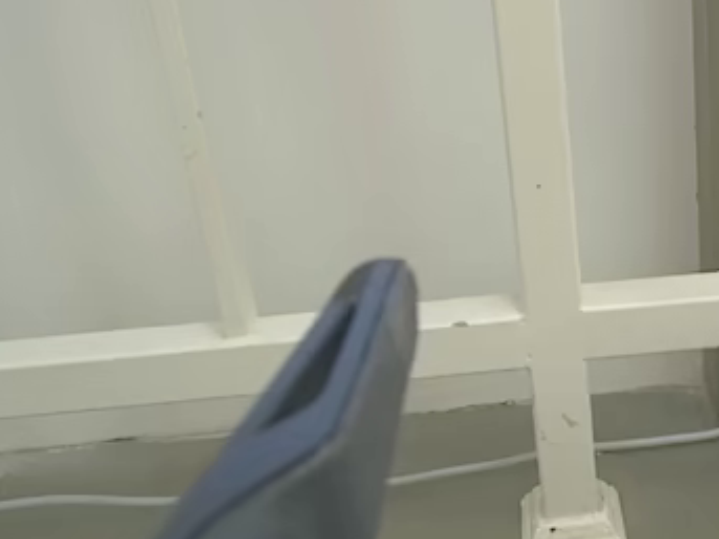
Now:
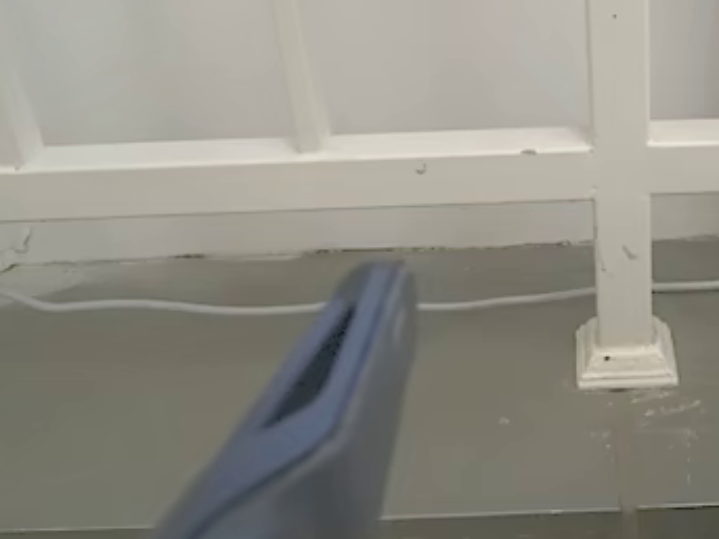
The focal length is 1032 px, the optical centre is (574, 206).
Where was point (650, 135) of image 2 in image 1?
[583, 299]
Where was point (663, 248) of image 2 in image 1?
[607, 405]
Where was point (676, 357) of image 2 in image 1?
[624, 523]
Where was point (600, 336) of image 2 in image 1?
[545, 506]
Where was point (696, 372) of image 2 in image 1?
[647, 538]
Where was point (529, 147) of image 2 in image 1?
[459, 318]
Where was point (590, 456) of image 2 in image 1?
out of view
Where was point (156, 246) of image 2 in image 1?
[85, 430]
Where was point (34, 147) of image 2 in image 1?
out of view
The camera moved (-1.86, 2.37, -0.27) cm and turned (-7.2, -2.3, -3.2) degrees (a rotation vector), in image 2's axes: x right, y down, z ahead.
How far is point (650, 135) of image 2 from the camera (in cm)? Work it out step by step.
In image 1: (583, 299)
Lens distortion: small
Without the rotation = (583, 299) rotated by (7.2, 2.3, 3.2) degrees = (623, 171)
Parallax in y = 171 - 135 = 36 px
Pixels from centre = 171 - 206 = -35 px
Depth = (focal length × move down - pixels from centre × move ahead) / parallax = (1032 × 2.37 - (-35) × (-0.27)) / 36 = (2445.84 - 9.45) / 36 = 2436.39 / 36 = 67.7 cm
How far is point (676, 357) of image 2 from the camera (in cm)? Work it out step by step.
In image 1: (624, 523)
Lens distortion: small
Without the rotation = (624, 523) rotated by (7.2, 2.3, 3.2) degrees = (650, 390)
Parallax in y = 390 - 357 = 33 px
Pixels from centre = 390 - 206 = 184 px
Depth = (focal length × move down - pixels from centre × move ahead) / parallax = (1032 × 2.37 - 184 × (-0.27)) / 33 = (2445.84 - (-49.68)) / 33 = 2495.52 / 33 = 75.6 cm
